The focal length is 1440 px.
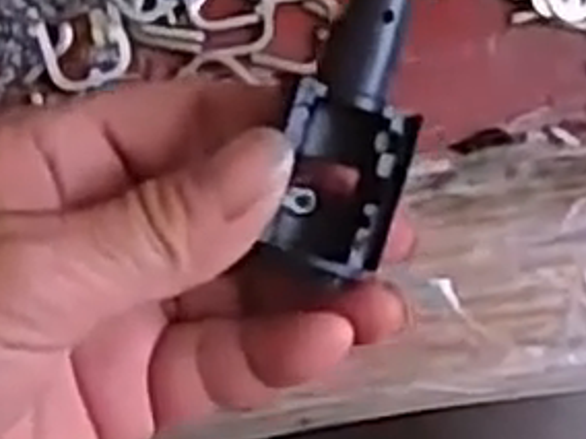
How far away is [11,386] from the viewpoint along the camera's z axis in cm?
22.9

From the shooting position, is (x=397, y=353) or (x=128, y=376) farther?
(x=397, y=353)

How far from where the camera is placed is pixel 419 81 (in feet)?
1.042

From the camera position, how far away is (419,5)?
0.316m

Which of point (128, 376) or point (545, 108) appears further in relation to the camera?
point (545, 108)

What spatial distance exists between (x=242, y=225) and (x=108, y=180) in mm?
32

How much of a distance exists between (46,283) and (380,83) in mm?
68

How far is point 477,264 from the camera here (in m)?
0.303

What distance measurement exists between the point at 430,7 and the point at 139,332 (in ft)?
0.334

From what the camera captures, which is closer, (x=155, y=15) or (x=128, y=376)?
(x=128, y=376)

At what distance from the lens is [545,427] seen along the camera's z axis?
0.430 m

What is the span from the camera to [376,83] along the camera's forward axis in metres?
0.252

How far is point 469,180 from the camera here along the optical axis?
1.013ft

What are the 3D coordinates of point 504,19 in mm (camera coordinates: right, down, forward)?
(46, -43, 317)

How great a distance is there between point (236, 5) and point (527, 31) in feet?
0.208

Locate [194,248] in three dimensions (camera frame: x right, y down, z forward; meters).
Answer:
(-0.016, 0.005, 0.237)

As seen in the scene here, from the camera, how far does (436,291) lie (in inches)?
11.90

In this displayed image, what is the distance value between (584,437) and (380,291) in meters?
0.196

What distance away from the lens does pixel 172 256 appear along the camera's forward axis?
0.775ft

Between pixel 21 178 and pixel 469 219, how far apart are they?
10.1 cm

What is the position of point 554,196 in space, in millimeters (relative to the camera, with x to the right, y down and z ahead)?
(54, -5, 308)
